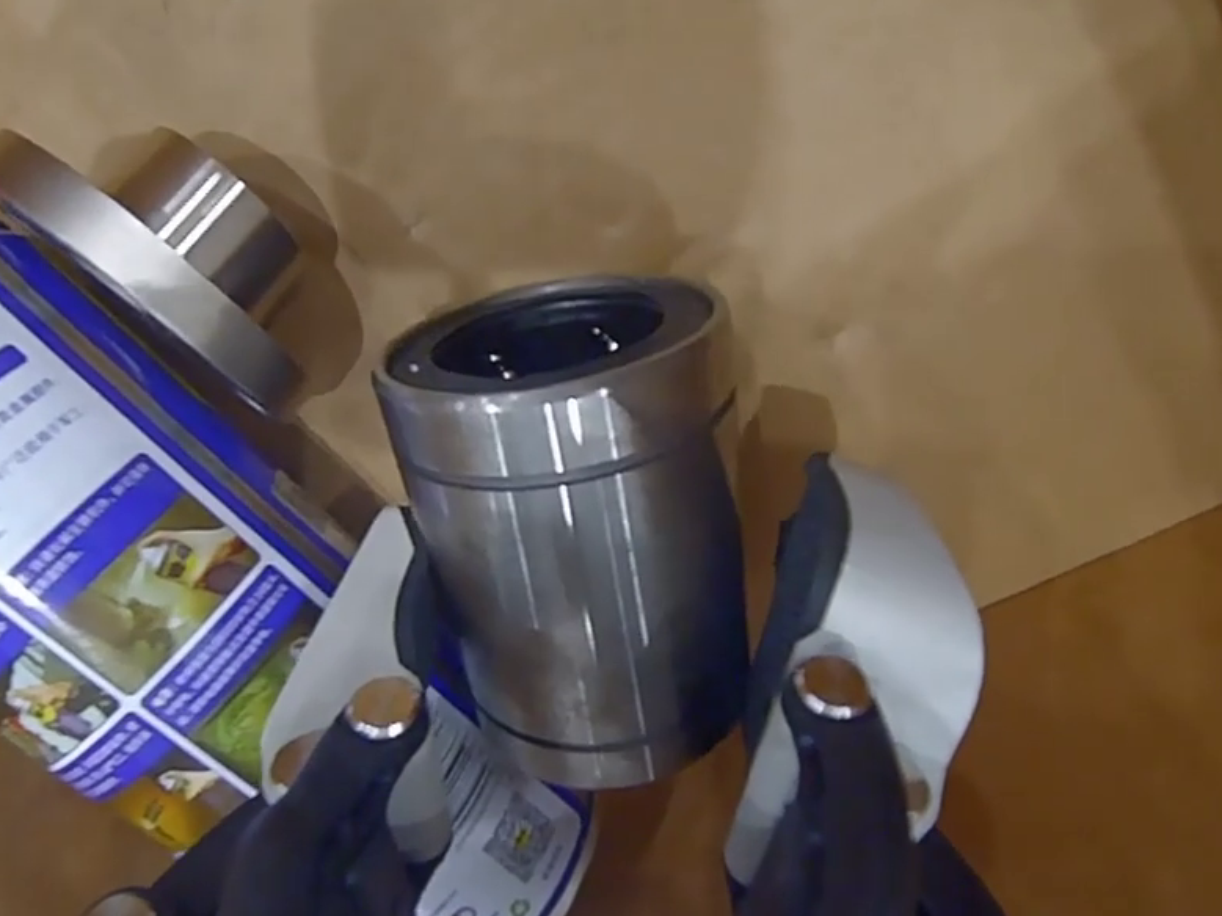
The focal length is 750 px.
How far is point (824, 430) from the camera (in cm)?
13.8
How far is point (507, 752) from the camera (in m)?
0.110
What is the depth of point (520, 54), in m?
0.110
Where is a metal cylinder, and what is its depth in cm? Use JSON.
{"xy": [562, 422], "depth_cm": 8.3}
